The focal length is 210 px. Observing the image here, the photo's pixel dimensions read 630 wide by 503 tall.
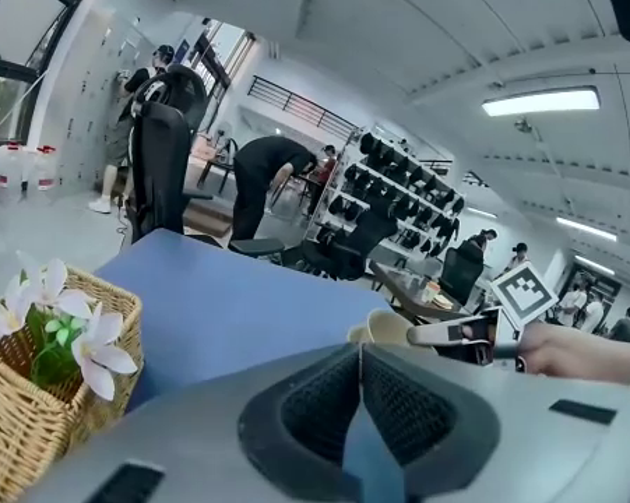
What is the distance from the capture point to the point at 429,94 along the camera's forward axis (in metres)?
2.083

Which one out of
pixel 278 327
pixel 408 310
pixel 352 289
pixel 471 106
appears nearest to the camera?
pixel 278 327

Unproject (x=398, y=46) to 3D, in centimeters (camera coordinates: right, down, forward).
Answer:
(86.5, -241.0, 170.6)

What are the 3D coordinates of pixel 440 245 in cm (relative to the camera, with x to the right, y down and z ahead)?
(201.2, -8.6, 300.2)

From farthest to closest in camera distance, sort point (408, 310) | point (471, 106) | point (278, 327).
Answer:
1. point (471, 106)
2. point (408, 310)
3. point (278, 327)

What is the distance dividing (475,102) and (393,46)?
4.159 ft

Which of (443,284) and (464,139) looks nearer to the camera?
(443,284)

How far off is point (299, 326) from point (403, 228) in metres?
2.933

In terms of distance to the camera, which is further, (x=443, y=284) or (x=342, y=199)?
(x=342, y=199)

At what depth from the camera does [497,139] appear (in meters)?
2.182

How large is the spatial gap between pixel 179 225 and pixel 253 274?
0.876ft

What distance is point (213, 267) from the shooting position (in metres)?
0.485

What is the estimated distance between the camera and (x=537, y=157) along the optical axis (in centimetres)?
188.3

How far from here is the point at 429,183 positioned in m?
2.612

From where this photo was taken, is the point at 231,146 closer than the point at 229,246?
No

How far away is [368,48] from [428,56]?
32.23 inches

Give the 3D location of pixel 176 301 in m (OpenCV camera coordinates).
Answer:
(-0.240, 0.086, 0.342)

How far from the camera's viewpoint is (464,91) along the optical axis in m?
1.757

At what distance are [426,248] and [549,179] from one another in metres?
2.441

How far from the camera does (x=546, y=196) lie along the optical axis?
7.890 feet

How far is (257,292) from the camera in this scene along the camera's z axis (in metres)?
0.467

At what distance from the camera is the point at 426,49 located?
152.0cm

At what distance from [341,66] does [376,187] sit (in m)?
1.922
